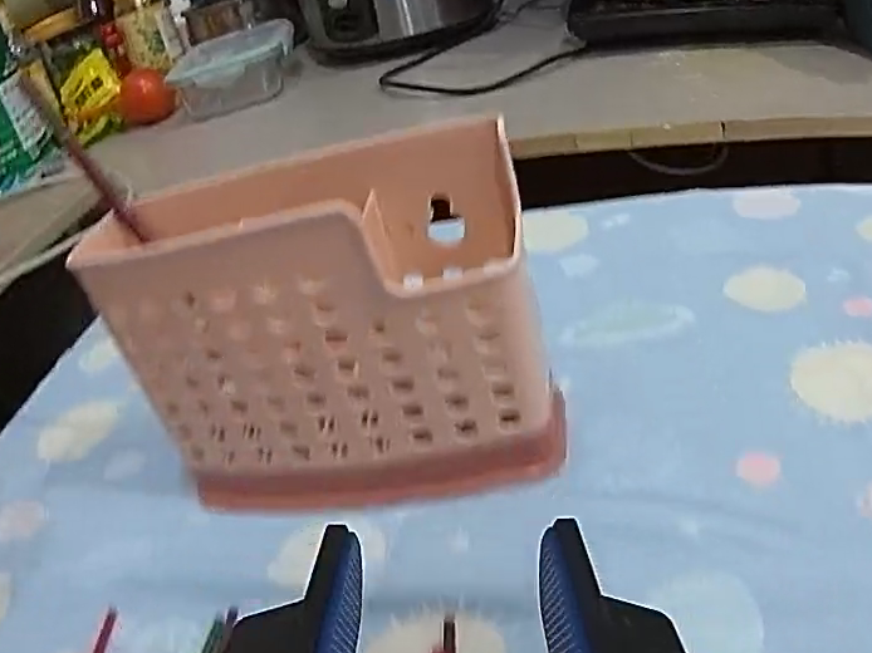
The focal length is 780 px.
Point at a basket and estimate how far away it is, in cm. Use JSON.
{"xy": [328, 327], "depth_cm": 29.8}
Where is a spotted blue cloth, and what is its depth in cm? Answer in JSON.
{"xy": [844, 441], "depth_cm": 30.9}
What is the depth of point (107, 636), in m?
0.32
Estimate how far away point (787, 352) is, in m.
0.37
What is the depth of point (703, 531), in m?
0.29
